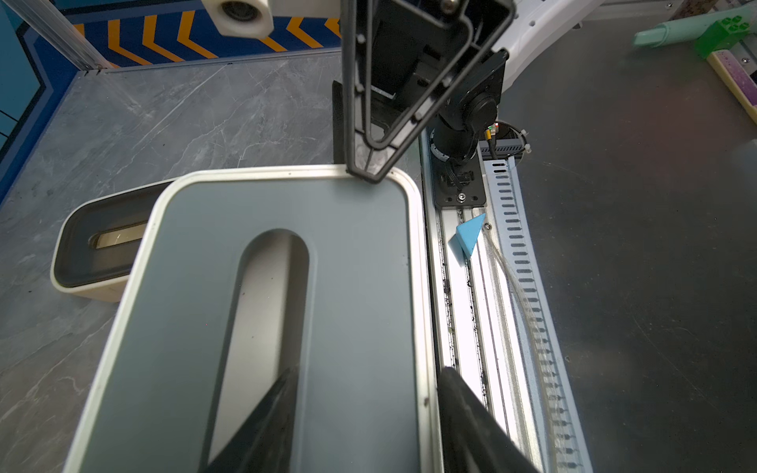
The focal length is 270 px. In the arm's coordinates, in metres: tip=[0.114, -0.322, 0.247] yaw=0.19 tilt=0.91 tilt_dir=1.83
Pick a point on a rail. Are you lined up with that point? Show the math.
Rail: pixel (463, 311)
Spot straight below the gripper: (371, 382)
Offset right in the picture ≈ 0.092 m
Offset up in the picture ≈ 0.060 m
Picture right, in the arm's axes = (cos(yaw), sin(yaw)) = (cos(0.19), sin(0.19)) = (0.982, 0.189)
Picture up, in the arm's axes = (-sin(yaw), cos(yaw)) = (-0.189, 0.982)
Move = offset right × picture right + offset up × picture up = 0.092 × (0.982, 0.189) + 0.060 × (-0.189, 0.982) = (0.079, 0.076) m
New position = tip + move = (0.114, -0.322) + (0.079, 0.076) = (0.193, -0.246) m
Length of the move = √(0.079² + 0.076²) = 0.110 m
Lined up (within 0.02 m)? 0.110 ≥ 0.02, so no
